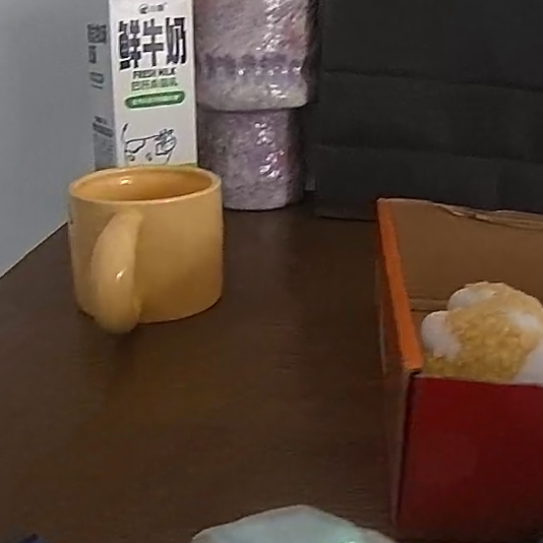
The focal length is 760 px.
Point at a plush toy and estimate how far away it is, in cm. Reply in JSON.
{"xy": [491, 332], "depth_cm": 31.0}
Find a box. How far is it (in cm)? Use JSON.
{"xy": [486, 461], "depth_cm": 25.6}
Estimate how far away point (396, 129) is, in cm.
62.6
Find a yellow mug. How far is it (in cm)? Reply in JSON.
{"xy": [146, 226], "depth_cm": 41.8}
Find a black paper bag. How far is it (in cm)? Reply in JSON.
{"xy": [469, 10], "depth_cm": 57.7}
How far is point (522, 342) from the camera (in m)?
0.307
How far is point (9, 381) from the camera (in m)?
0.383
